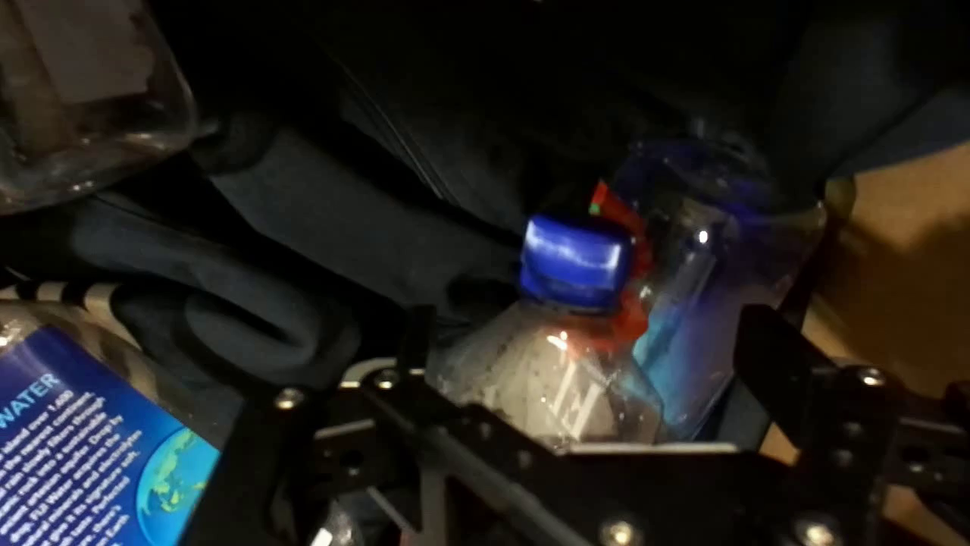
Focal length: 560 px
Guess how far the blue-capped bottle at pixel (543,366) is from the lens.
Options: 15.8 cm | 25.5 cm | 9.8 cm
15.8 cm

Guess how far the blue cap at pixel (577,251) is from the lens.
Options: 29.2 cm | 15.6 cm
15.6 cm

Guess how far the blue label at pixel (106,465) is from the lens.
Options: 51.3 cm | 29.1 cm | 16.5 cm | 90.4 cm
16.5 cm

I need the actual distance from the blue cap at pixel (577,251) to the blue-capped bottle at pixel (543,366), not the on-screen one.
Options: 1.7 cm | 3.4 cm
3.4 cm

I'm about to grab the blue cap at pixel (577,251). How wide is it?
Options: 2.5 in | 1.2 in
1.2 in

